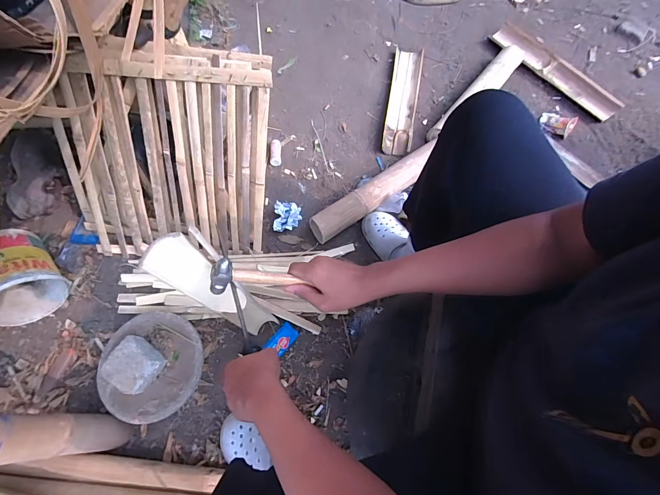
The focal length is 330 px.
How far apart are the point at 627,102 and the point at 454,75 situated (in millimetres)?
579

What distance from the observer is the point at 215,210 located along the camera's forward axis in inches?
34.07

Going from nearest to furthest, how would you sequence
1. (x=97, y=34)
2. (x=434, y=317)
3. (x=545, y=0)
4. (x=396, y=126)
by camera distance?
(x=97, y=34), (x=434, y=317), (x=396, y=126), (x=545, y=0)

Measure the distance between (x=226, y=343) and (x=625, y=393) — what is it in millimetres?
804

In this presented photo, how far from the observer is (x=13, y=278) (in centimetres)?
71.6

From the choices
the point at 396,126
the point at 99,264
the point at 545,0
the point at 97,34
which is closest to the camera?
the point at 97,34

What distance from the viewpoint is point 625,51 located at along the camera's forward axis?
4.206 ft

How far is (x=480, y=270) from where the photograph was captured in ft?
1.42

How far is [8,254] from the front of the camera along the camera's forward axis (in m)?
0.76

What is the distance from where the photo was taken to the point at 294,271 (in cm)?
48.1

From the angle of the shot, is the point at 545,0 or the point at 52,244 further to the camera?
the point at 545,0

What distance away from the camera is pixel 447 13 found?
133.9 cm

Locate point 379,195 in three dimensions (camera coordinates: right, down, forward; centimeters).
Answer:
(14.1, -15.3, 95.1)

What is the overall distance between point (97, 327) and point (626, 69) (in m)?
1.98

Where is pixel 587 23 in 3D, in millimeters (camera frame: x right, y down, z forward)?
(1031, -902, 1344)

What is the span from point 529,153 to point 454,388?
42.9cm

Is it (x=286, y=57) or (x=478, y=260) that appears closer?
(x=478, y=260)

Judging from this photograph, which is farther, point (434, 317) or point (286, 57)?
point (286, 57)

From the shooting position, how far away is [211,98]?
0.71m

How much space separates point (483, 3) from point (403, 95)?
0.63 metres

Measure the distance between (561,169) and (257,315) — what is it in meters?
0.73

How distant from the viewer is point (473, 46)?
128.6cm

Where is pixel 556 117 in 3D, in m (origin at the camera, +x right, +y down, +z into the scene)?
(0.762, -0.442, 1.136)
